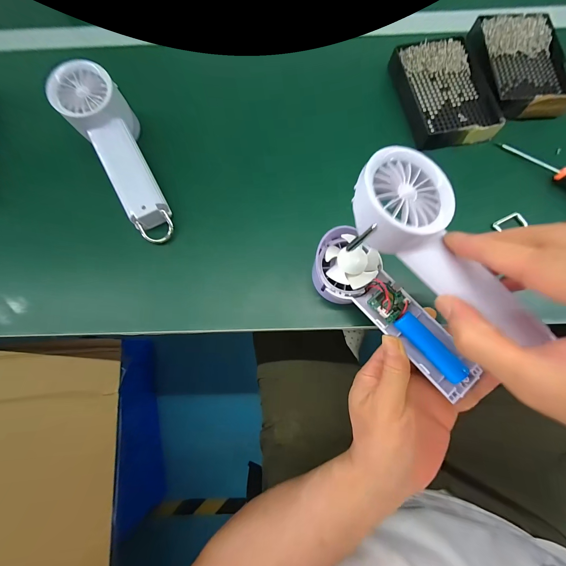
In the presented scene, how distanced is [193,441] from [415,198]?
1048mm

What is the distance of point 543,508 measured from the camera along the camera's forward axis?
352 millimetres

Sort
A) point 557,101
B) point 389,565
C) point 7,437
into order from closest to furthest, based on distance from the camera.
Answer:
point 389,565 < point 557,101 < point 7,437

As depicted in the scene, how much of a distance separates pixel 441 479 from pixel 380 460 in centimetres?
17.6

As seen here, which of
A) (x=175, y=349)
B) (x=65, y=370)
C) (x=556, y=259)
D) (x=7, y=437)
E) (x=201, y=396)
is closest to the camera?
(x=556, y=259)

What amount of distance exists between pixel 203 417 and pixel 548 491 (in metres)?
0.91

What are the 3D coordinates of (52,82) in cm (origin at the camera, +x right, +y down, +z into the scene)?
(-22.6, -19.6, 25.5)

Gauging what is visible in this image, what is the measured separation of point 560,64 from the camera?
313 millimetres

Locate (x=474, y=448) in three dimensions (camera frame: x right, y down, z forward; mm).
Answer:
(313, 271, 426)

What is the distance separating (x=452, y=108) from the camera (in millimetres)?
308

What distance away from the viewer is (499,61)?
1.051ft

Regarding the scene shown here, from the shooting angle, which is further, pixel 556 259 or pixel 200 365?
pixel 200 365

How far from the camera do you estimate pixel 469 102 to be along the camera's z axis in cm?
30.8

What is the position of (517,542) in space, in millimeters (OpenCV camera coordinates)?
(242, 268, 270)

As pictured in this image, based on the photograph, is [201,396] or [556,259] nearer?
[556,259]

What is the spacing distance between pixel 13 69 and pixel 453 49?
0.59 m

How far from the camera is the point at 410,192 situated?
166 millimetres

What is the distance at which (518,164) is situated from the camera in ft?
1.00

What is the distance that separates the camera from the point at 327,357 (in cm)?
49.7

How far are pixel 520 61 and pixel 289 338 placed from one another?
502 mm

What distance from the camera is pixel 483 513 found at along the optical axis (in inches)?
12.49

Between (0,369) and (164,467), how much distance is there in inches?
24.90

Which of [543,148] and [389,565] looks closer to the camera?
[389,565]
